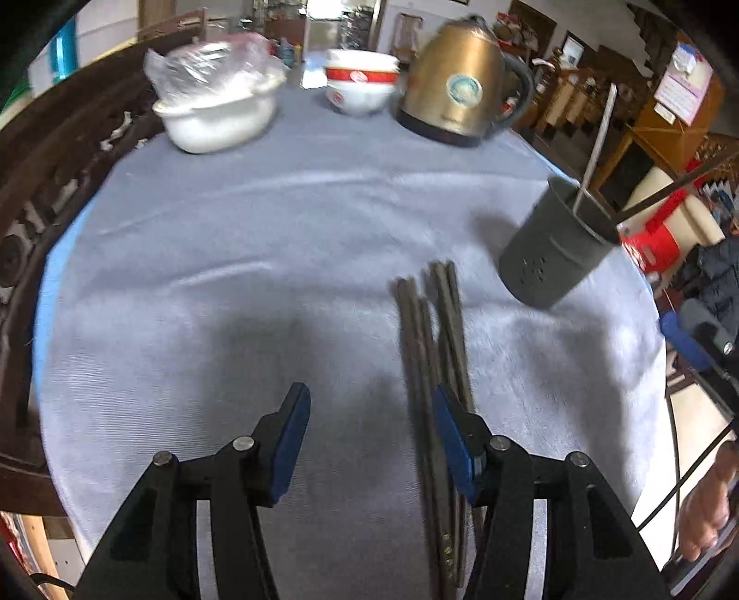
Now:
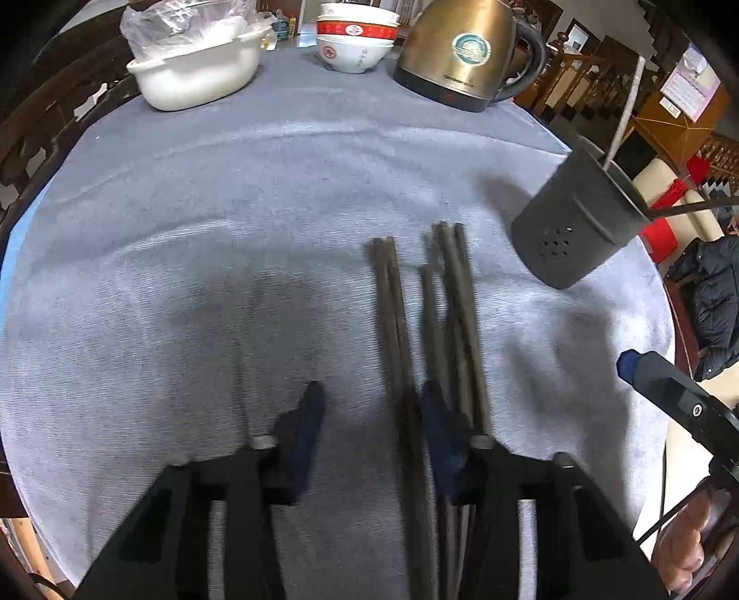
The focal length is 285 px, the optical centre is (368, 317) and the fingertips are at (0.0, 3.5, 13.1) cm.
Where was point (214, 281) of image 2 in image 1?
[259, 312]
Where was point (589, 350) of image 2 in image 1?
[578, 361]
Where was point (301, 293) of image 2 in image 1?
[331, 324]
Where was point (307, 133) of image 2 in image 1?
[326, 182]
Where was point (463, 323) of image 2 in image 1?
[451, 344]
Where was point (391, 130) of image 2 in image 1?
[396, 177]
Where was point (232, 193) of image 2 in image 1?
[265, 238]
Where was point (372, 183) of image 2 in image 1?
[383, 229]
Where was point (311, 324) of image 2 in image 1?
[339, 350]
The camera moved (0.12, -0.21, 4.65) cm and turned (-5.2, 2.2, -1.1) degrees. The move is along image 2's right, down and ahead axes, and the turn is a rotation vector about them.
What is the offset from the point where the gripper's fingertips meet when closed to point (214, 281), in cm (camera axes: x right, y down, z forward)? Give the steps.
In image 1: (259, 312)
Lens distortion: too large to triangulate
Depth by eye ≈ 13.9 cm
Right of the camera ≈ -8.5 cm
Down from the camera ≈ -2.0 cm
From the fingertips = (right, down, depth) - fingertips = (-8.5, -2.0, 13.9) - (0.0, 3.5, 13.1) = (-8.5, -5.5, 0.8) cm
Would closing now pinch that exact spot? no
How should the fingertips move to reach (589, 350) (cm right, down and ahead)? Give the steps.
In image 1: (578, 361)
Lens distortion: too large to triangulate
Depth by eye ≈ 17.6 cm
Right of the camera ≈ 17.6 cm
Down from the camera ≈ 2.6 cm
From the fingertips = (right, down, depth) - fingertips = (17.6, 2.6, 17.6) - (0.0, 3.5, 13.1) = (17.6, -0.9, 4.5) cm
Would closing now pinch that exact spot? no
